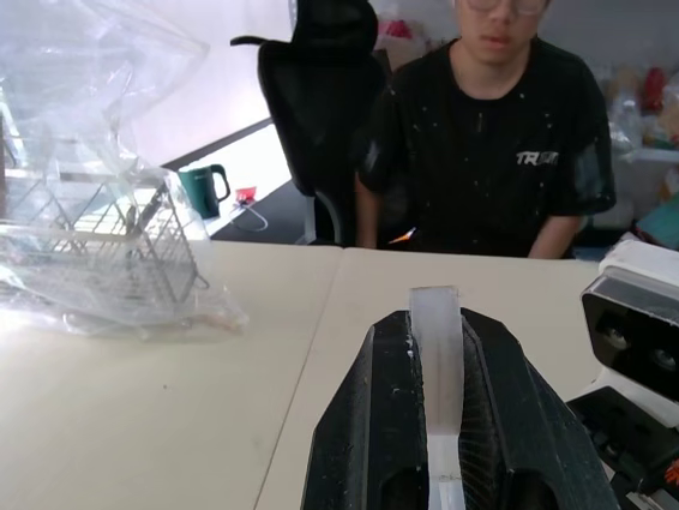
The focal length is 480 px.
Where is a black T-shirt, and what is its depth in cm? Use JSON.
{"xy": [486, 167], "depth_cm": 89.0}
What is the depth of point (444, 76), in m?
0.862
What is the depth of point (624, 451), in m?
0.156
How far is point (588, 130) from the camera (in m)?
0.865
